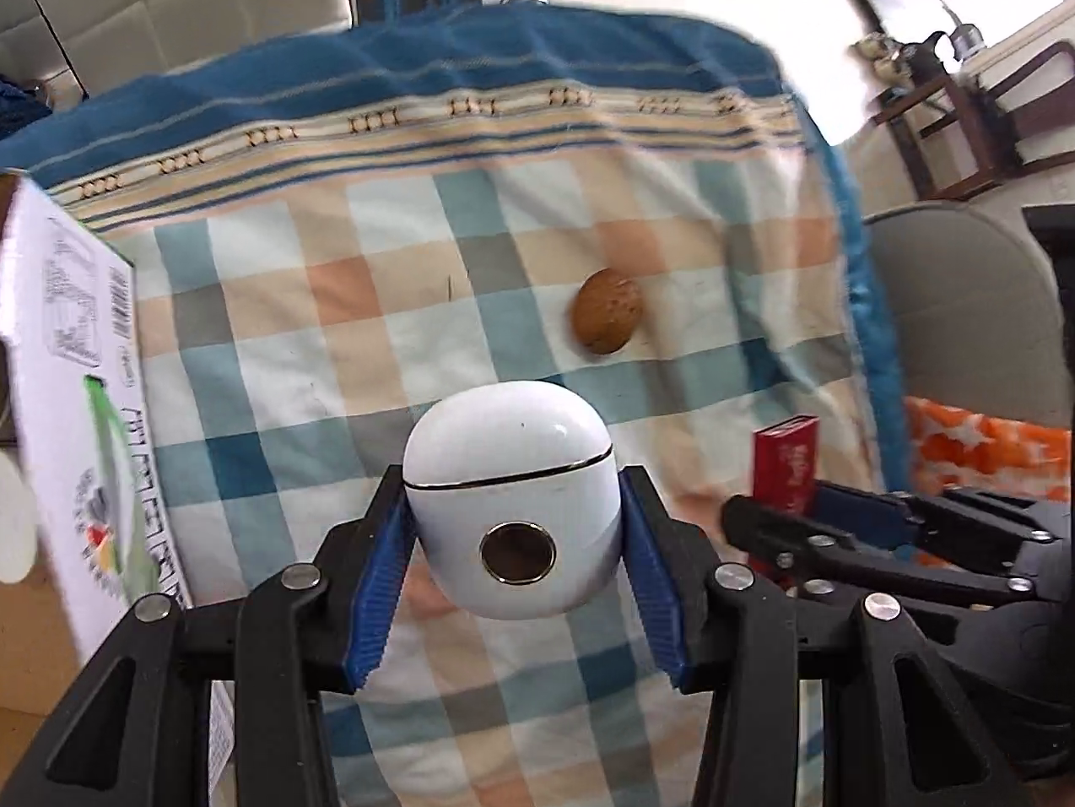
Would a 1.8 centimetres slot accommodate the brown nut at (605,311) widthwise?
No.
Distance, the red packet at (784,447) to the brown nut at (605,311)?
About 11.1 centimetres apart.
